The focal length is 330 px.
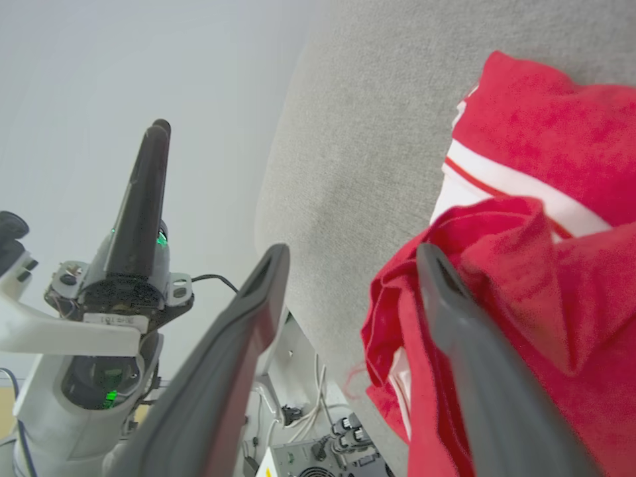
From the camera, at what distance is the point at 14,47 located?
20.67 inches

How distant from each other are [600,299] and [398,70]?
0.694 ft

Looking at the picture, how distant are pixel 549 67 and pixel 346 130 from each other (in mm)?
179

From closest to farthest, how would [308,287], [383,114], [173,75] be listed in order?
[383,114]
[308,287]
[173,75]

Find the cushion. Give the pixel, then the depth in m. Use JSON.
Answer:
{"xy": [377, 100], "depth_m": 0.256}

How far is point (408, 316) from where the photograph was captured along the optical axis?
0.118 meters

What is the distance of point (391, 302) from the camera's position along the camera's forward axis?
13.2 cm

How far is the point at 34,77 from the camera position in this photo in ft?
1.802

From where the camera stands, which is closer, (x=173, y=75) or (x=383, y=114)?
(x=383, y=114)

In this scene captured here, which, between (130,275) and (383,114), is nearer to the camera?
(130,275)

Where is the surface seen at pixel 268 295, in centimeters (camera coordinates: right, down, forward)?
(-1.3, 1.5, 8.5)

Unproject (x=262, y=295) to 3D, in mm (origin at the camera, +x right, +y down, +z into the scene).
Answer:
(-14, 14, 85)

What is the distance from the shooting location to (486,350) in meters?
0.066

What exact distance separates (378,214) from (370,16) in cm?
20.9

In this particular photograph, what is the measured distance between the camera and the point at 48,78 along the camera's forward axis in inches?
21.79

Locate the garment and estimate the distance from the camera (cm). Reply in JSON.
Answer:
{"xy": [622, 299], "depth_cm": 8.7}

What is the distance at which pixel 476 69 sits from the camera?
171 mm

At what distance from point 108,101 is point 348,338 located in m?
0.607

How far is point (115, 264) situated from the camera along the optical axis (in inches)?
7.74
